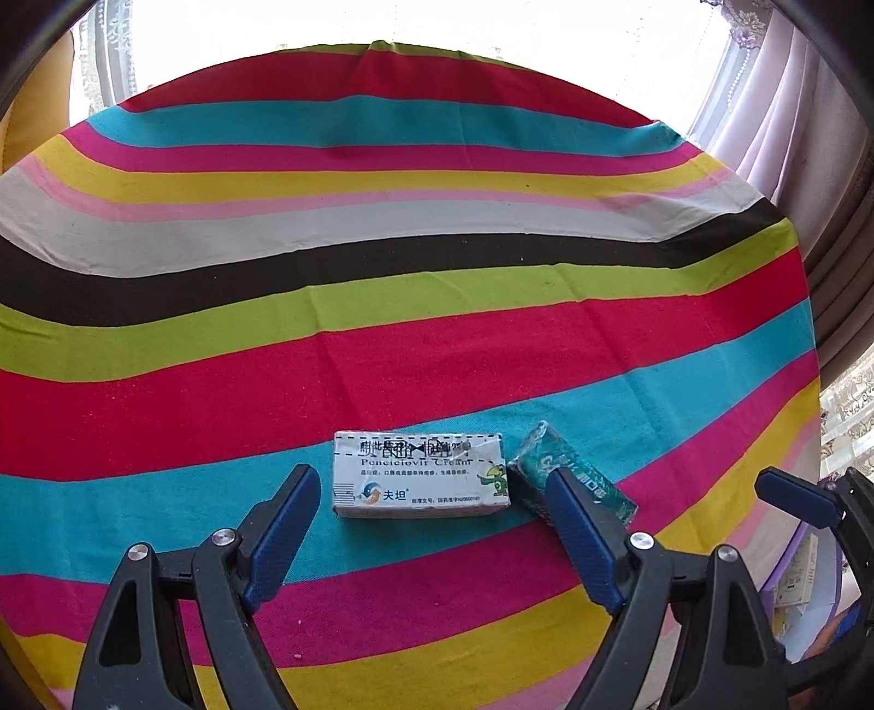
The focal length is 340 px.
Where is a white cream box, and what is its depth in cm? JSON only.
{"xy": [421, 474], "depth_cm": 13.1}
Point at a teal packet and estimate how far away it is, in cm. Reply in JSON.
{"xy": [555, 456], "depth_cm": 14.0}
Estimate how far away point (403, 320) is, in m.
0.204
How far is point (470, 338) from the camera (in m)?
0.204
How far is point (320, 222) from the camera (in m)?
0.246
